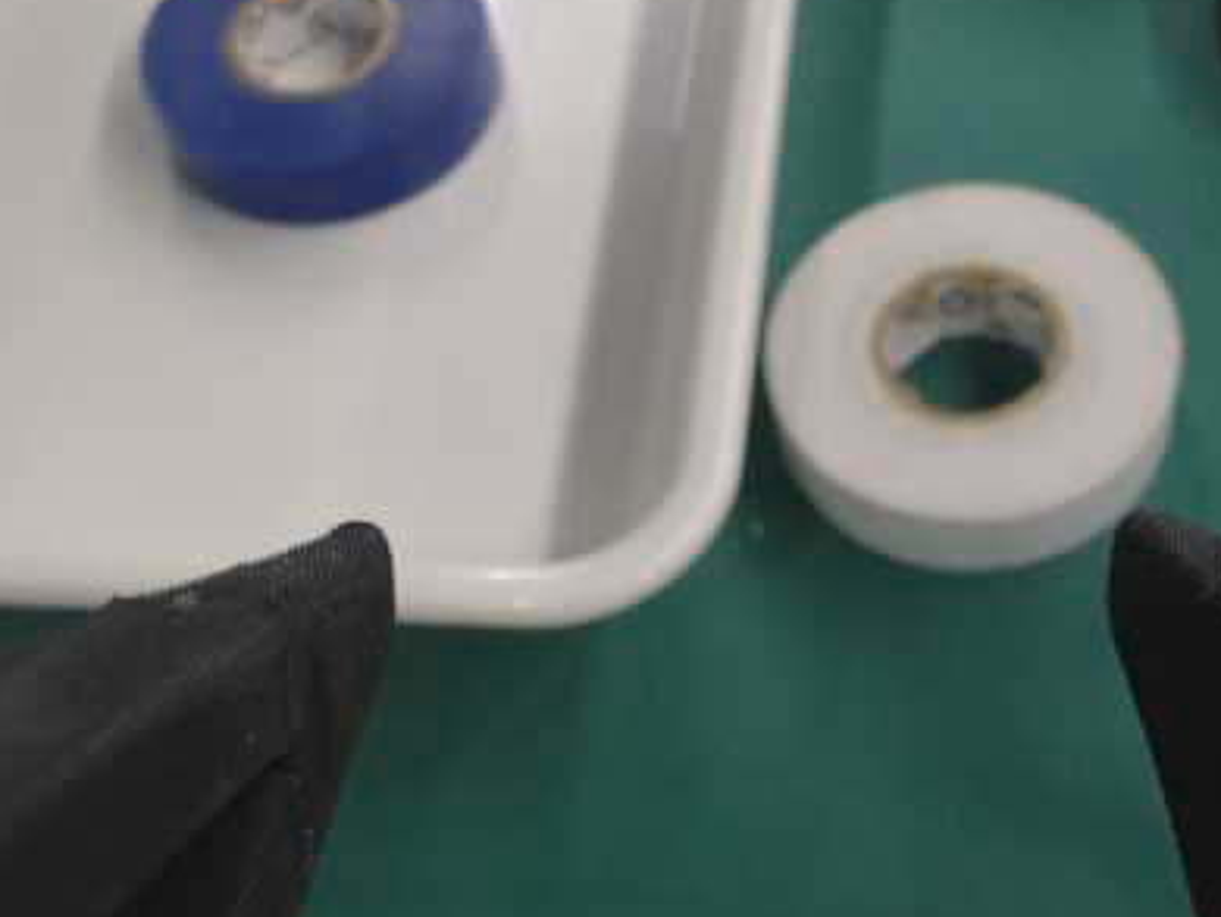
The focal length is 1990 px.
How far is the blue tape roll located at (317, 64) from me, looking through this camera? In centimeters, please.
~43.7 centimeters
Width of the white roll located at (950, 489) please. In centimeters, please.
~7.5 centimeters
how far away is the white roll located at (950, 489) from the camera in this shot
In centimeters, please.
~35.0 centimeters
